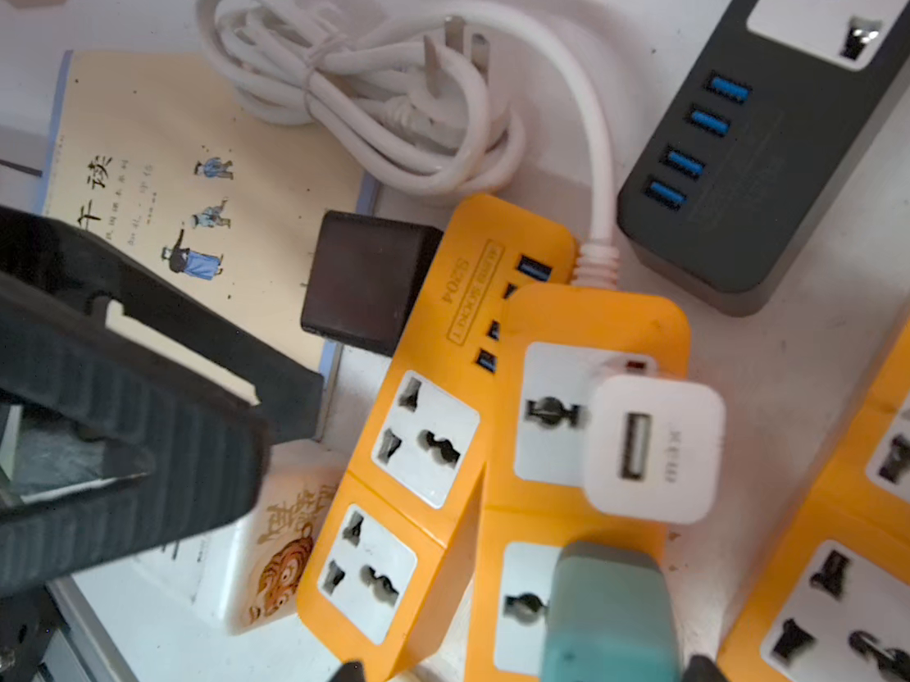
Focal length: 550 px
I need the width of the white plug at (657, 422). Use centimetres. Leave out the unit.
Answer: 2.7
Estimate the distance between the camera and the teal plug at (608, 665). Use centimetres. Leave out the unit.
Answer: 10.3
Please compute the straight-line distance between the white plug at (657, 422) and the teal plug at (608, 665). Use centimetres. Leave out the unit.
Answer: 4.4
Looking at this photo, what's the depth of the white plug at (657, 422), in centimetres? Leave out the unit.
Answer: 10.9
